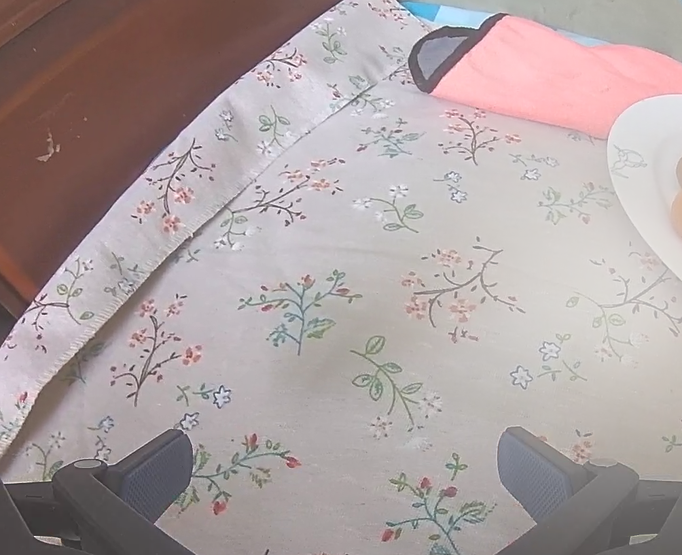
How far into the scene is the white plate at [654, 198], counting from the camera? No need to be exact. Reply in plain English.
The range from the camera to the white plate at [654, 198] is 231 mm.
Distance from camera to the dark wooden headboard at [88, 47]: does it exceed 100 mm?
yes
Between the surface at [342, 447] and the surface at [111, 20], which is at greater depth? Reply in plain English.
Comparing the surface at [111, 20] and the surface at [342, 447], the more distant object is the surface at [111, 20].
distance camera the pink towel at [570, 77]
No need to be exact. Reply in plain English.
In this image, the depth of the pink towel at [570, 77] is roughly 291 mm.
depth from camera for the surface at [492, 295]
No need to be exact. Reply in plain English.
In camera coordinates, the surface at [492, 295] has a depth of 224 mm.
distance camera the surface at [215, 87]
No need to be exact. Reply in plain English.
Judging by eye, the surface at [215, 87] is 315 mm from the camera.
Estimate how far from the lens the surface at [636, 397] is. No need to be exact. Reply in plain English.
The surface at [636, 397] sits 182 mm from the camera.
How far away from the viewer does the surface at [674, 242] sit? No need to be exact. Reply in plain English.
The surface at [674, 242] has a depth from the camera of 211 mm.
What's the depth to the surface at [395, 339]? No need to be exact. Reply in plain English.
The surface at [395, 339] has a depth from the camera of 218 mm.
